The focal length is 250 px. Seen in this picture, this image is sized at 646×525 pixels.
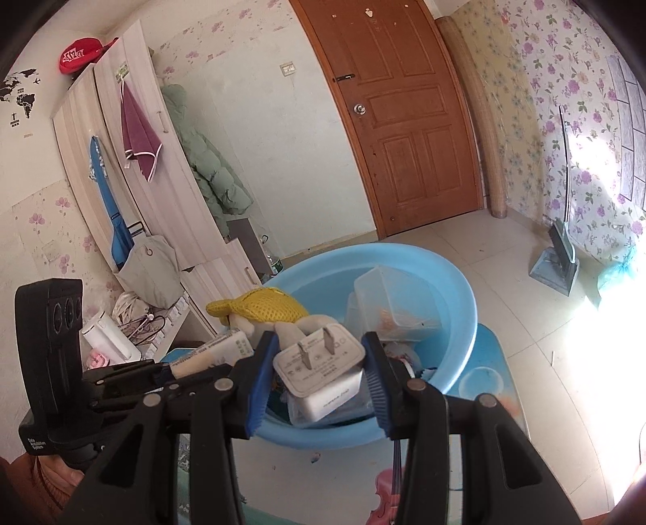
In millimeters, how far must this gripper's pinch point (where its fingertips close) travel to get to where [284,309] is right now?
85

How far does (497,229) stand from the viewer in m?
1.282

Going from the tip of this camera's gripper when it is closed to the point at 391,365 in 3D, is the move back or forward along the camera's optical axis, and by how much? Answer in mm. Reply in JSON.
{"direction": "back", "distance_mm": 43}

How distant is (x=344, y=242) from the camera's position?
66.76 inches

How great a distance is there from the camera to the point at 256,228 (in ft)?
4.983

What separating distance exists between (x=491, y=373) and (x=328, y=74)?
1.595 meters

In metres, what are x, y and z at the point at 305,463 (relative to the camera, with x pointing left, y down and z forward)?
(0.013, 0.183, 0.185)

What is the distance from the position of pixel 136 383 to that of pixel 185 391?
6.6 cm

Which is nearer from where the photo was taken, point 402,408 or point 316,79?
point 402,408

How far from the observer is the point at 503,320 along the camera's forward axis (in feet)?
2.593

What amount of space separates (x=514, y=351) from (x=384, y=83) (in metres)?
1.554

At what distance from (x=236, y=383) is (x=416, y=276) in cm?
23.5

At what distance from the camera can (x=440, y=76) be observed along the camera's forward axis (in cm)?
108.9

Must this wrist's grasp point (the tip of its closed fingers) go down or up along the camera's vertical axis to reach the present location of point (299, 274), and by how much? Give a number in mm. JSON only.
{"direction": "up", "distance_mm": 35}

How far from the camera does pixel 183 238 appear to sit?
89.9 cm

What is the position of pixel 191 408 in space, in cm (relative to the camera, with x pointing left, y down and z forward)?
(4.2, 4.4, 6.5)

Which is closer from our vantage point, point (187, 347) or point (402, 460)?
point (402, 460)

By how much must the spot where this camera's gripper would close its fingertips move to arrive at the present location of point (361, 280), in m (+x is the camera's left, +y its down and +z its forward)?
(-0.035, -0.030, 0.079)

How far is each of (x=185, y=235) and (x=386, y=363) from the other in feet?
3.288

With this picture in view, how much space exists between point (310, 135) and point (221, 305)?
1.427m

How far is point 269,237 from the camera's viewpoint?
1648mm

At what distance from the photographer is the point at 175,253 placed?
93.3 cm

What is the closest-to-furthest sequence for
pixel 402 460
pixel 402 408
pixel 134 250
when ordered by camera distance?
pixel 402 408
pixel 402 460
pixel 134 250

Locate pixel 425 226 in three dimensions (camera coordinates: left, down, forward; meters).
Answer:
(-0.751, -0.329, 1.633)

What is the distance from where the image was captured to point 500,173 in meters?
1.229

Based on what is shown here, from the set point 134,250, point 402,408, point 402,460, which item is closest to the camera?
point 402,408

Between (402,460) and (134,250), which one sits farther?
(134,250)
